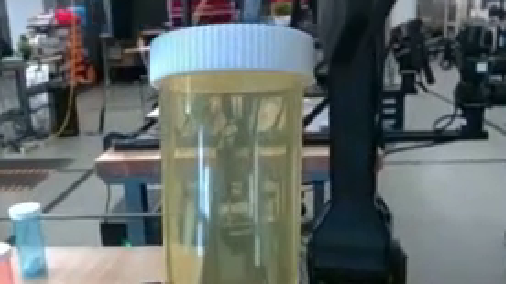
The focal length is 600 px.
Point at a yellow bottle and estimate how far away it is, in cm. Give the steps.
Pixel: (230, 68)
Edges: (164, 229), (299, 229)
Size in pixels = 299 - 164 = 135 px
Actual size ~ 2.2 cm
Depth = focal length * actual size / size in pixels = 600 * 2.2 / 135 = 9.8 cm
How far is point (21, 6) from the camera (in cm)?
539.6
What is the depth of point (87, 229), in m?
3.296
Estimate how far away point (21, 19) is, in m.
5.418
